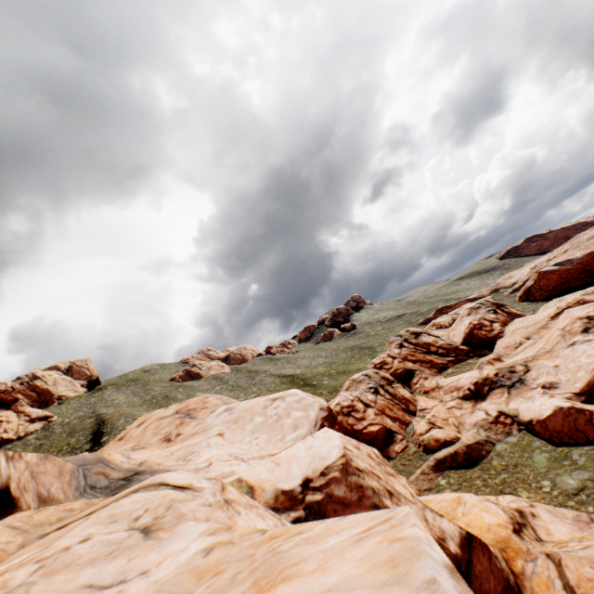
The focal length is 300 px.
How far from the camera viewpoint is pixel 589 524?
16047 millimetres

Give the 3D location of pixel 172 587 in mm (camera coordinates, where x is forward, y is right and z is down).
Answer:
(4098, -1722, 4014)

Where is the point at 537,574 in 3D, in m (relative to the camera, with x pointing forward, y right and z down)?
(12.87, 10.43, 12.04)

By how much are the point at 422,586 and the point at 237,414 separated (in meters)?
20.0

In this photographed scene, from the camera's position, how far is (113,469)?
14156 millimetres

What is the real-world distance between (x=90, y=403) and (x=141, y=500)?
87.9 metres

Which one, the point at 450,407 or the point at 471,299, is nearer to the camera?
the point at 450,407

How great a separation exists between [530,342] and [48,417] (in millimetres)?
98786

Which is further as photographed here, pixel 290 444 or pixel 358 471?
pixel 290 444

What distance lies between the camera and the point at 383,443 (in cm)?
3459

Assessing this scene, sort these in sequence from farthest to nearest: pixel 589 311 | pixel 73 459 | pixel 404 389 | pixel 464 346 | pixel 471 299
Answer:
pixel 471 299
pixel 464 346
pixel 404 389
pixel 589 311
pixel 73 459

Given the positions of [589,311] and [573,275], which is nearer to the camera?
[589,311]

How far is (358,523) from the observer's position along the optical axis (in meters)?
3.45

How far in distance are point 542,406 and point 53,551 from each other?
117 ft

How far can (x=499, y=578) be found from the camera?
1191cm

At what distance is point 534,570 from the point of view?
13.0 m

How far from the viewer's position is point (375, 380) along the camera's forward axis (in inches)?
1721

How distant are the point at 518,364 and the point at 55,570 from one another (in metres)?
43.4

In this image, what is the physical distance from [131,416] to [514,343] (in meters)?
69.7

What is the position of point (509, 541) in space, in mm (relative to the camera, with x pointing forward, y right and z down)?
(14367, 10259, 11830)

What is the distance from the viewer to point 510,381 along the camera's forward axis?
114ft

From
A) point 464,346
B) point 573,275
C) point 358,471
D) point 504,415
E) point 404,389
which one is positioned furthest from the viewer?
point 573,275

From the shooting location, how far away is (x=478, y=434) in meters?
29.6
